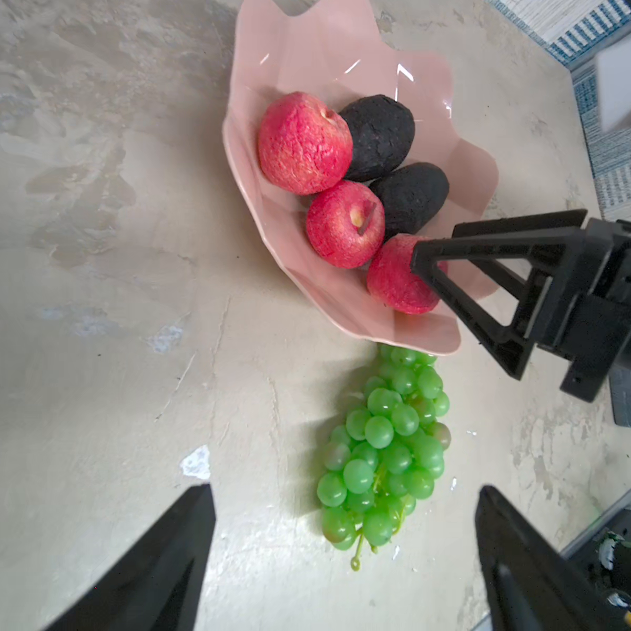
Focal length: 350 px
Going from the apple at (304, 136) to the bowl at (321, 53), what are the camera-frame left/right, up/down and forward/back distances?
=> right 0.6 cm, up 8.9 cm, forward 6.9 cm
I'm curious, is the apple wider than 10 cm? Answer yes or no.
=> no
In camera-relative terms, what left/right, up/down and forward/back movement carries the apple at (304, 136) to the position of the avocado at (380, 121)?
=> right 4.9 cm, up 3.6 cm, forward 5.8 cm
